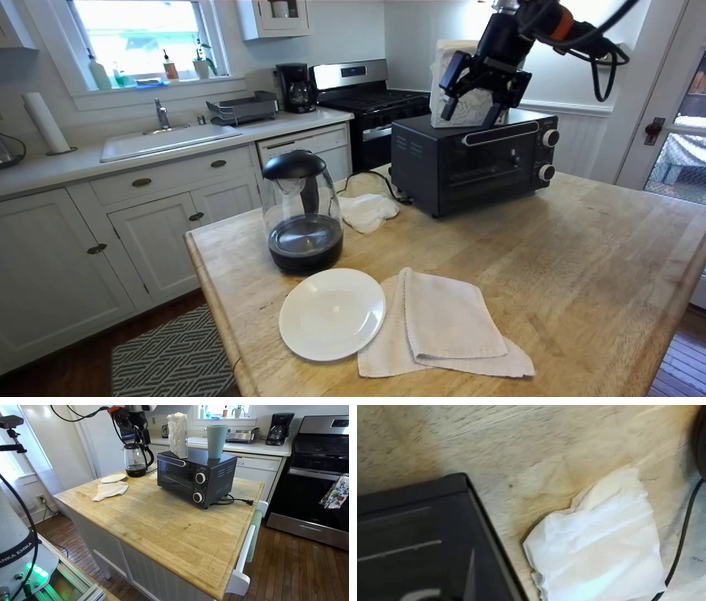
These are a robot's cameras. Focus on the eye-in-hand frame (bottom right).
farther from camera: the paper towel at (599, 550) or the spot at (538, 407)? the paper towel at (599, 550)
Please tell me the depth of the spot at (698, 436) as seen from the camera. about 45.9 centimeters
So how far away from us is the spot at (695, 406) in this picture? about 45.7 centimeters
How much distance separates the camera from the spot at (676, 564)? about 54.3 centimeters
